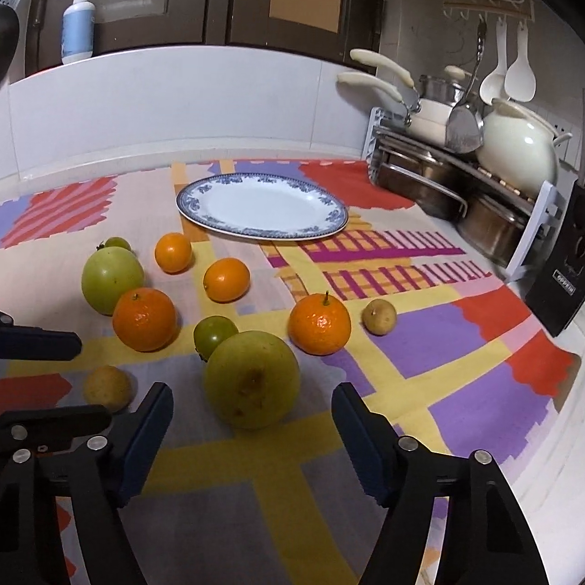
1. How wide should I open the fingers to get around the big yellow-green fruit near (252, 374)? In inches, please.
1.7 inches wide.
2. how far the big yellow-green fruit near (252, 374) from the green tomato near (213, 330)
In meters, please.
My estimate is 0.053 meters.
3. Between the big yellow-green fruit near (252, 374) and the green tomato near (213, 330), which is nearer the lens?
The big yellow-green fruit is closer to the camera.
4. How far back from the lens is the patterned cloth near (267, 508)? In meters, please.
The depth is 0.107 meters.
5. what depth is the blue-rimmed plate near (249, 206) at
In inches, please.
13.6 inches or so.
